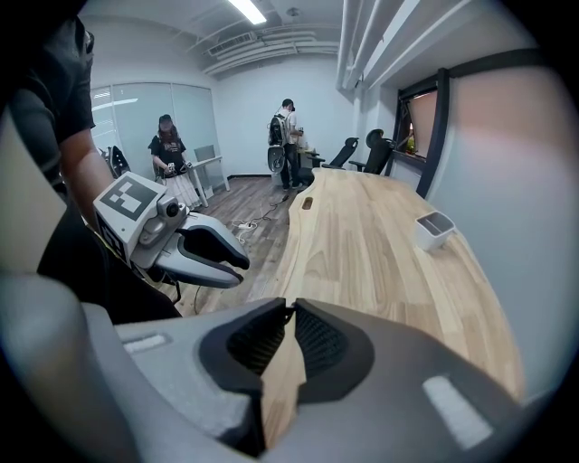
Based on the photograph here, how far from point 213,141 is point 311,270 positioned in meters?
3.793

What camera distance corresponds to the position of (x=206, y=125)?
2347mm

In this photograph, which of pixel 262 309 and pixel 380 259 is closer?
pixel 262 309

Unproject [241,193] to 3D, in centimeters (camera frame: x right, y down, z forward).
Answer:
(-102.0, -76.7, 267.8)

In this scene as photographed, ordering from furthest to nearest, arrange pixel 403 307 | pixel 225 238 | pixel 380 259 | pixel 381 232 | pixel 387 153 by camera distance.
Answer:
pixel 387 153 → pixel 381 232 → pixel 380 259 → pixel 403 307 → pixel 225 238

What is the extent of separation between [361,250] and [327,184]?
50.8 cm

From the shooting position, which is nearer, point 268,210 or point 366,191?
point 366,191

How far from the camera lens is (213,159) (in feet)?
7.201

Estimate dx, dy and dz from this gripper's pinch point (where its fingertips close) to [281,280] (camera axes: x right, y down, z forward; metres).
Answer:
(-0.012, 0.054, 0.177)

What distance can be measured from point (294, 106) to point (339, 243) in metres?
3.103

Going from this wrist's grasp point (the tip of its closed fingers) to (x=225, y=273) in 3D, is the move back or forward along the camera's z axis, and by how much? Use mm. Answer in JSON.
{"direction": "forward", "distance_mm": 40}

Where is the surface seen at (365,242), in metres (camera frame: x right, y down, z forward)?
(0.216, 0.034, 0.363)

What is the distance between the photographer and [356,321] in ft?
0.205

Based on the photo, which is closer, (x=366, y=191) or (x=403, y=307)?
(x=403, y=307)

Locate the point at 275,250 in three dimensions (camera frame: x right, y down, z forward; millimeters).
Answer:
(-159, 209, 1425)

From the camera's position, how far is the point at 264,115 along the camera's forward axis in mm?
2372

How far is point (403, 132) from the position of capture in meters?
1.282

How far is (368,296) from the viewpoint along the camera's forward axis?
24.1 centimetres

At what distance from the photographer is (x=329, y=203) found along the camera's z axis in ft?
1.819

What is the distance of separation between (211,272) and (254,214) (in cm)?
194.4

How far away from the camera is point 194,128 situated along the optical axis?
6.853 ft

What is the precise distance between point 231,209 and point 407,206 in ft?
7.461

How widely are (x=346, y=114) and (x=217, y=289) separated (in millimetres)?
3384

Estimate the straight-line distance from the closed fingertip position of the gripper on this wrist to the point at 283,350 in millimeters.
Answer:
154

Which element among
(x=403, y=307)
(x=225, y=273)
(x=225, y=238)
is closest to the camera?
(x=225, y=273)

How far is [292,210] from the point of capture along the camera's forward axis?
521 mm

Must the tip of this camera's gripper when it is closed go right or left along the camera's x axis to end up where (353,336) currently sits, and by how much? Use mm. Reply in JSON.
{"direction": "right", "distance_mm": 35}
